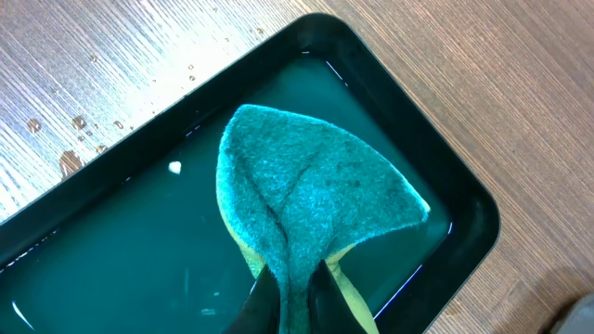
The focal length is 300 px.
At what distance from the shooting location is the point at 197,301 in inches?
7.11

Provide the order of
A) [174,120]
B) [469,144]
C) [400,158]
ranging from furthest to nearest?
1. [469,144]
2. [400,158]
3. [174,120]

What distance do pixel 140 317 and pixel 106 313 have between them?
0.019 meters

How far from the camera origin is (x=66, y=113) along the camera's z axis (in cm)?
18.5

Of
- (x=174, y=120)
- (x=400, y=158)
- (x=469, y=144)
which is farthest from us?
(x=469, y=144)

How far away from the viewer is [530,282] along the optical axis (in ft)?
0.769

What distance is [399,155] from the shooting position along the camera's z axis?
220mm

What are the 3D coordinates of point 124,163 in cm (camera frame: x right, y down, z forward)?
(-9.6, -0.2, 16.5)

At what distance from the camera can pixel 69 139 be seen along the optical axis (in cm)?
18.3

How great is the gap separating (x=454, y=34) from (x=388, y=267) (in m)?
0.205

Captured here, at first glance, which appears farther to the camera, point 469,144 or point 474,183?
point 469,144

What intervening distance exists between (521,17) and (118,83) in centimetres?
34.8

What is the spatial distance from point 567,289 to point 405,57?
229 millimetres

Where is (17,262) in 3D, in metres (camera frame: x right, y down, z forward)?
(-0.154, 0.052, 0.163)

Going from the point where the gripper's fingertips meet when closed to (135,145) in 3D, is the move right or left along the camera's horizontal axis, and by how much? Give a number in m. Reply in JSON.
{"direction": "left", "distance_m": 0.086}

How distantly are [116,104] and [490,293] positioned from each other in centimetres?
29.7

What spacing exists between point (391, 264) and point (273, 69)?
15.6cm

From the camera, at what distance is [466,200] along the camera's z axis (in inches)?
7.94

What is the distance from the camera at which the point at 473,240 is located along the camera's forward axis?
19.5 centimetres

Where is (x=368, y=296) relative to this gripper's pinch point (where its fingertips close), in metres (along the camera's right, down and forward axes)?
(0.048, 0.052, 0.106)

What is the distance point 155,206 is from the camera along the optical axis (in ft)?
0.602

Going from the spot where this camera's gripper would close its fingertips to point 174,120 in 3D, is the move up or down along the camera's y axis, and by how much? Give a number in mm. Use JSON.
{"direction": "up", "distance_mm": 61}

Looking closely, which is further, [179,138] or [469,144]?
[469,144]

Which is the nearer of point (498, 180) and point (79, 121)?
point (79, 121)

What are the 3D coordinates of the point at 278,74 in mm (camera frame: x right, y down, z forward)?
(-14, -65, 211)

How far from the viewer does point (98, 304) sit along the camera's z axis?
17.0cm

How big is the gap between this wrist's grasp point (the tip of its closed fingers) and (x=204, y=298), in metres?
0.112
